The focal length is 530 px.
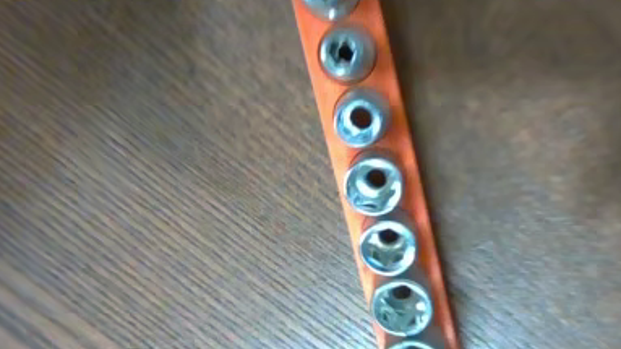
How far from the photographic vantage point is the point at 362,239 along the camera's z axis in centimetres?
11.6

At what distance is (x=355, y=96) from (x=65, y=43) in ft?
0.23

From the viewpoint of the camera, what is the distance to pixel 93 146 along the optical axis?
0.444 feet

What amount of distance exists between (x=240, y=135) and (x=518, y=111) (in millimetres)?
64

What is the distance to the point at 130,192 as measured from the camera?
13.6 cm

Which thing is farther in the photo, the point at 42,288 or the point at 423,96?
the point at 42,288

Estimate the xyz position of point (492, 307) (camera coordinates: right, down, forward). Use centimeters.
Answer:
(4.5, 3.3, 12.5)

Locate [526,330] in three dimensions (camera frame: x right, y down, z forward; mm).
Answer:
(54, 39, 124)

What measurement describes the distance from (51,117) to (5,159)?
0.67 inches

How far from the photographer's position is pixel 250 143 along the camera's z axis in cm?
12.7

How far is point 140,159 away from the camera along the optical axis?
0.439 ft

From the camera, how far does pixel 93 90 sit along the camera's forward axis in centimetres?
13.2

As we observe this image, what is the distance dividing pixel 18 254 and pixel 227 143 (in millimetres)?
65

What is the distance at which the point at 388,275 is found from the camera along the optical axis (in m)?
0.12

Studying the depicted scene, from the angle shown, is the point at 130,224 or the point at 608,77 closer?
the point at 608,77

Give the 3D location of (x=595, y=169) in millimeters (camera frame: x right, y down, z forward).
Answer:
(65, -1, 112)

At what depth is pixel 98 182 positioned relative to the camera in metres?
0.14

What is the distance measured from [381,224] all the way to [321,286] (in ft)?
0.10

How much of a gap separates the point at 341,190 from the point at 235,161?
0.088 ft

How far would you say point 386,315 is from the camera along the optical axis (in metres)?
0.12
